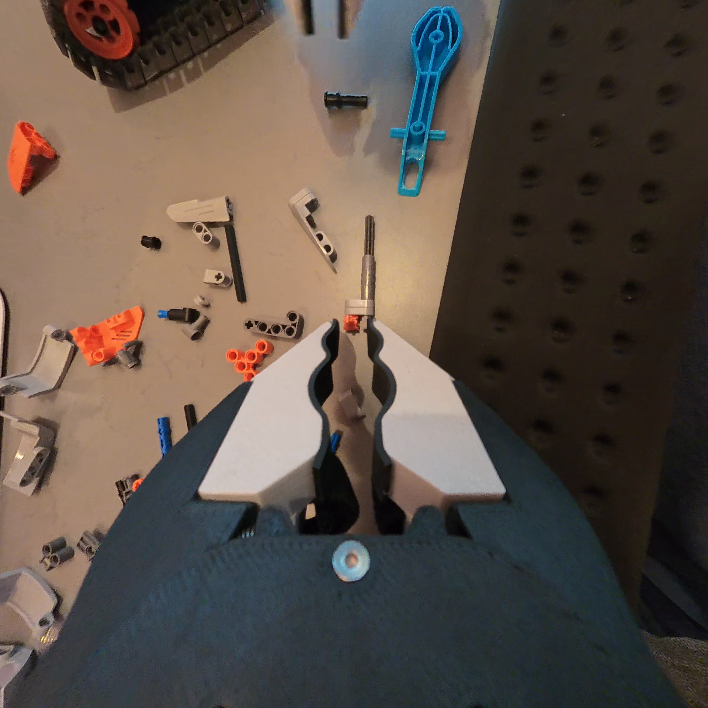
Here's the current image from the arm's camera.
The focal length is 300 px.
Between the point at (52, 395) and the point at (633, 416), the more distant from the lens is the point at (52, 395).
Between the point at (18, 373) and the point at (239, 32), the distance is 26.3 cm.
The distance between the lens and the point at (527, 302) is 13.0 cm.
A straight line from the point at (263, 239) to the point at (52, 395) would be 17.2 cm long.
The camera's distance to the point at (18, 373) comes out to 19.9 cm.
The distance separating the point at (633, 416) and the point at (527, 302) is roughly 6.2 cm.
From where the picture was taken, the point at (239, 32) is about 18.6 cm away.
